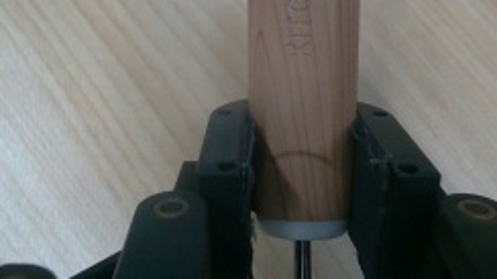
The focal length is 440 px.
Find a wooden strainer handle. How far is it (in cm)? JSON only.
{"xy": [306, 29], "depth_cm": 9.1}
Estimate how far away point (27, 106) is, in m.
0.146
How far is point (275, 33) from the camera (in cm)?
9.2
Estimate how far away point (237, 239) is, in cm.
7.7
